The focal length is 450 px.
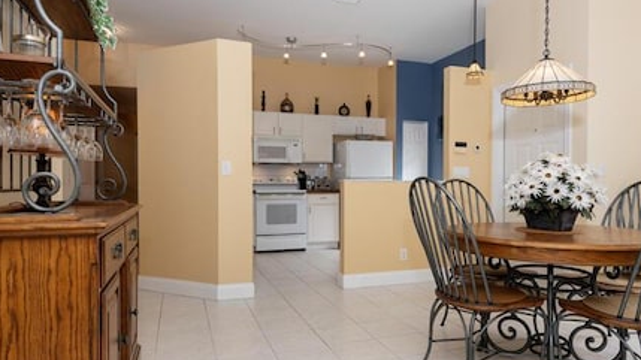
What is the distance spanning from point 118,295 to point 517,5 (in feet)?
13.9

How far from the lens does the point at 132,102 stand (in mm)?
6941

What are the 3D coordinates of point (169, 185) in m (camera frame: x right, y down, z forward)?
(-1.39, 0.06, 4.36)

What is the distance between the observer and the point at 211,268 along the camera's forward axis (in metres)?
4.12

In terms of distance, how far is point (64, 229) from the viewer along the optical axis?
1225 millimetres

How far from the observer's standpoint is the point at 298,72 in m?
7.38

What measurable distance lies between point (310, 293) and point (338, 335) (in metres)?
1.20

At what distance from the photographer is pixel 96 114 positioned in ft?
7.28

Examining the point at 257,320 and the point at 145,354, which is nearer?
the point at 145,354

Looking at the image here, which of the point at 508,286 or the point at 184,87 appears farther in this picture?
the point at 184,87

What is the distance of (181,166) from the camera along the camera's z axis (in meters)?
4.30

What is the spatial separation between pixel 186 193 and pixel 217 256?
0.66 metres

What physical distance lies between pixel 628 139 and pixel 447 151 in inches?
64.4

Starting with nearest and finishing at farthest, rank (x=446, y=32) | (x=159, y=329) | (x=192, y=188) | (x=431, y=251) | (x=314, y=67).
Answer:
(x=431, y=251)
(x=159, y=329)
(x=192, y=188)
(x=446, y=32)
(x=314, y=67)

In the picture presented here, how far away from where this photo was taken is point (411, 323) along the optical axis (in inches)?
127

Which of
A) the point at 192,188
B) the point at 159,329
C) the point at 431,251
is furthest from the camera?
the point at 192,188

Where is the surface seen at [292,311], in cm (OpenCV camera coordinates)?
(-22, 105, 360)

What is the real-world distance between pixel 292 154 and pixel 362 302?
138 inches

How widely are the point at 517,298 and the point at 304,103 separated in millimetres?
5662

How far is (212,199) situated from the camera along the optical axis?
13.6ft

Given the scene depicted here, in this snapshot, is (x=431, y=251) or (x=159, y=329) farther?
(x=159, y=329)

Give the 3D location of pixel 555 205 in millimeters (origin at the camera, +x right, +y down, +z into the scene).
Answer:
(1265, 138, 2343)

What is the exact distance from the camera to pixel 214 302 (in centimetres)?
397
